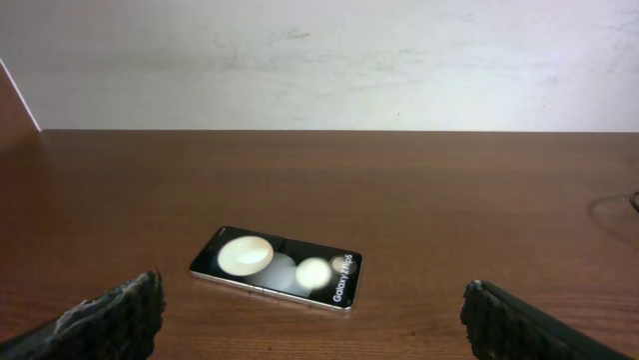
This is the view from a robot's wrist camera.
The phone at <296, 270>: how far in front of the fingers, along the direction the hand points (cm)?

The phone at <296, 270> is 17.5 cm ahead.

